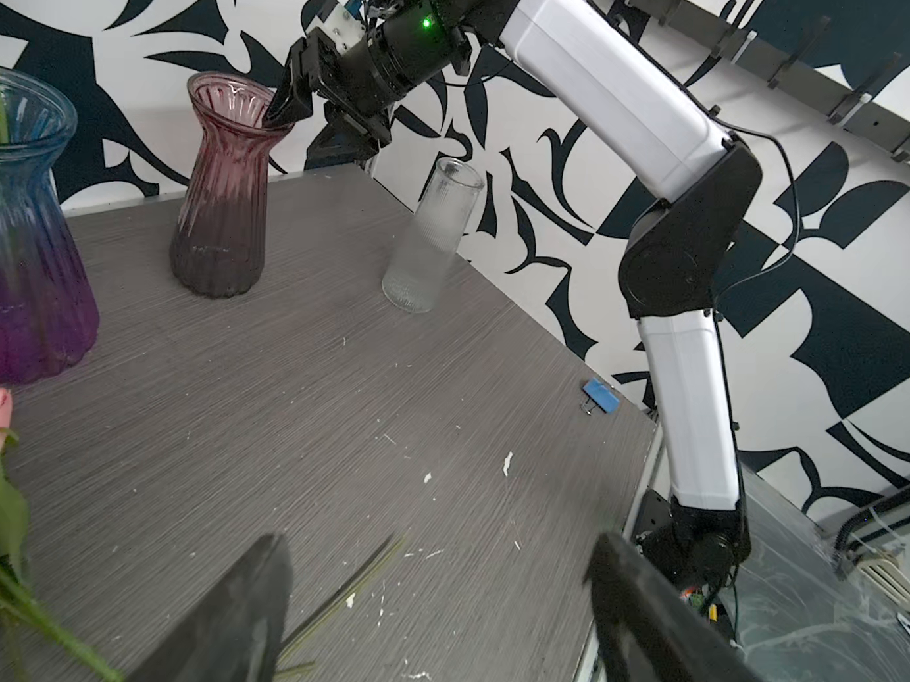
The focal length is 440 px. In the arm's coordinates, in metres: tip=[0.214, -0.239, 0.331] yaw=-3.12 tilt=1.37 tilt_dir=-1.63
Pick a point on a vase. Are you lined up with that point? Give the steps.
Vase: pixel (13, 312)
Where the gripper would land, going straight down: below the picture
Gap right in the picture ≈ -0.262 m
Gap up in the picture ≈ 0.233 m
Picture right, in the arm's axes = (cos(yaw), sin(yaw)) = (cos(-3.12), sin(-3.12)) = (-1.000, -0.022)
Picture up, in the arm's axes = (-sin(yaw), cos(yaw)) = (0.022, -1.000)
Move = gap right × picture right + gap up × picture up = -0.262 × (-1.000, -0.022) + 0.233 × (0.022, -1.000) = (0.267, -0.227) m
Target = tip + move = (0.214, -0.239) + (0.267, -0.227) = (0.481, -0.466) m
Length of the move = √(0.267² + (-0.227)²) = 0.350 m
Lined up (within 0.02 m)? 0.350 ≥ 0.02, so no
